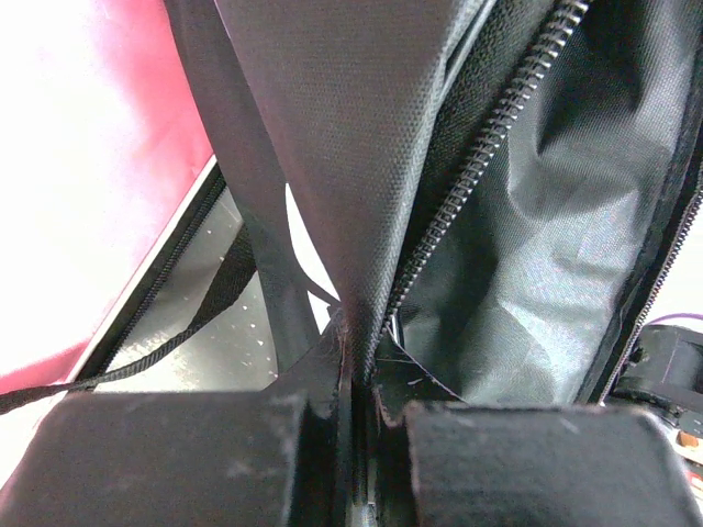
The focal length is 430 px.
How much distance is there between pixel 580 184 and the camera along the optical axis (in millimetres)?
182

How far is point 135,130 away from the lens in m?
0.177

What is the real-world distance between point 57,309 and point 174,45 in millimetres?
119

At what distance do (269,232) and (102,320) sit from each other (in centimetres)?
8.1

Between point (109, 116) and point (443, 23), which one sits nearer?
point (443, 23)

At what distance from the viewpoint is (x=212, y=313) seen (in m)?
0.217

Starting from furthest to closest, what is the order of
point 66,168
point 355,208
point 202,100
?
point 202,100 > point 66,168 > point 355,208

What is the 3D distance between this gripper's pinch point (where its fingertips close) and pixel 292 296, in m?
0.077

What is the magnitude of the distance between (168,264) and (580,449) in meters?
0.197

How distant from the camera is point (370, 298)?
0.100 metres

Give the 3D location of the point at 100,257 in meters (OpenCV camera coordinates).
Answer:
(-0.107, -0.003, 0.178)

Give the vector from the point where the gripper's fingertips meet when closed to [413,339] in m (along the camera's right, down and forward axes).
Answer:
(0.026, 0.018, 0.060)

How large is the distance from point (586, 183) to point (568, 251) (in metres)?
0.031

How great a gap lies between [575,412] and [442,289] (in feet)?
0.563

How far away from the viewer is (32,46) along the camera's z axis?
0.153 metres

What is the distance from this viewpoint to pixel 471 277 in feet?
0.647

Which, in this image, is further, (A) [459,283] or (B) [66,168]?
(A) [459,283]

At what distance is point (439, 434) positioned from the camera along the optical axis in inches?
1.27

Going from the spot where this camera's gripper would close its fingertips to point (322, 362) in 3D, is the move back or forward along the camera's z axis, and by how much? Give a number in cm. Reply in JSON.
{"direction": "back", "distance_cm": 5.4}

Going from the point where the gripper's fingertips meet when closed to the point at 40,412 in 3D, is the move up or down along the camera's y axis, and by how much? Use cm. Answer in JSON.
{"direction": "down", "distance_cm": 4.0}

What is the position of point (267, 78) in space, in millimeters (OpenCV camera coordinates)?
(-21, -44, 102)

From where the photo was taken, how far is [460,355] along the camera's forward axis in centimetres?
20.8

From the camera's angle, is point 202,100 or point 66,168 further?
point 202,100

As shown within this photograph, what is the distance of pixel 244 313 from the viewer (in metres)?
0.230

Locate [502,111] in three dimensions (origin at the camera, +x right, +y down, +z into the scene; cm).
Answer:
(3.1, -3.2, 9.0)

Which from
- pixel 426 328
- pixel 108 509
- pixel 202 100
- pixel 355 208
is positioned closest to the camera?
pixel 108 509
